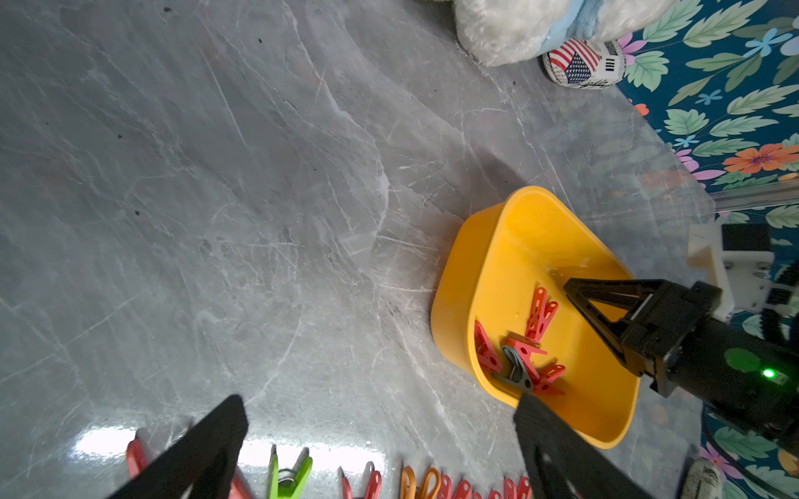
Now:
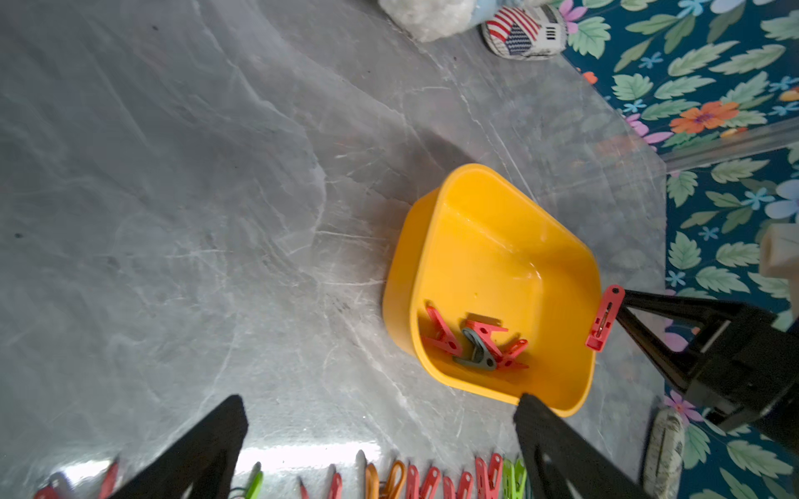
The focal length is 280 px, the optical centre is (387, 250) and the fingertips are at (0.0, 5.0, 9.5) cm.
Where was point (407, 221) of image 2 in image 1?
[460, 235]
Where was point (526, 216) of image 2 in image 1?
[578, 242]
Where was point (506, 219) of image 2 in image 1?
[556, 243]
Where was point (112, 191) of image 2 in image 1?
[213, 181]
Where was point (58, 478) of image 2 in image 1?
[143, 434]
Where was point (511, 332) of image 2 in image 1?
[549, 355]
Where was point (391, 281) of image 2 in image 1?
[441, 291]
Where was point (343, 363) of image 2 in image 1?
[389, 364]
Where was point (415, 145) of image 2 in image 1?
[471, 163]
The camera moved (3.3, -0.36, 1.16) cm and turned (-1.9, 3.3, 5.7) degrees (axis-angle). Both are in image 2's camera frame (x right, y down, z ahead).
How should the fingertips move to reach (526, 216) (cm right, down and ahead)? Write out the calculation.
Match in image 1: (578, 242)
Lens distortion: small
Without the rotation = (578, 242) rotated by (1.9, -3.3, -5.7) degrees = (554, 216)
Disparity in x = 554 - 526 = 28 px
Pixels from centre = 554 - 387 = 167 px
Depth = (focal length × move right - pixels from centre × move ahead) / disparity = (280 × 3.3 - 167 × 1.16) / 28 = (924 - 193.72) / 28 = 730.28 / 28 = 26.1 cm
Right of the camera ≈ 13.0 cm
Down from the camera ≈ -3.0 cm
Offset = (right, down, depth) - fingertips = (13.0, -3.0, 26.1) - (0.0, 5.0, 9.5) = (13.0, -8.0, 16.6) cm
Between the fingers? no
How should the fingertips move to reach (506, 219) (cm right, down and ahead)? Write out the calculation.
Match in image 1: (556, 243)
Lens distortion: small
Without the rotation = (556, 243) rotated by (1.9, -3.3, -5.7) degrees = (533, 219)
Disparity in x = 533 - 506 = 27 px
Pixels from centre = 533 - 387 = 146 px
Depth = (focal length × move right - pixels from centre × move ahead) / disparity = (280 × 3.3 - 146 × 1.16) / 27 = (924 - 169.36) / 27 = 754.64 / 27 = 27.9 cm
Right of the camera = (x - centre x) × depth / focal length = (506 - 387) × 27.9 / 280 = 11.9 cm
Down from the camera = (y - centre y) × depth / focal length = (219 - 250) × 27.9 / 280 = -3.1 cm
Offset = (right, down, depth) - fingertips = (11.9, -3.1, 27.9) - (0.0, 5.0, 9.5) = (11.9, -8.1, 18.4) cm
Between the fingers? no
